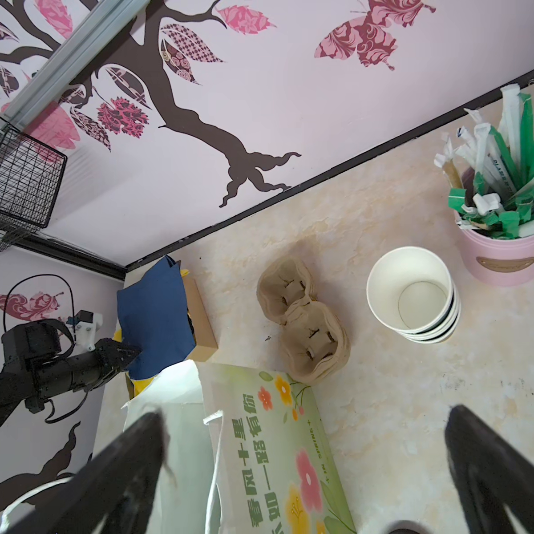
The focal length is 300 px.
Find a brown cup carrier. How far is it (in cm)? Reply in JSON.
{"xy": [314, 340], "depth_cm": 50.5}
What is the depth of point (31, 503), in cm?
27.9
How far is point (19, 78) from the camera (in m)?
0.473
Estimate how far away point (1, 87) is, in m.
0.482
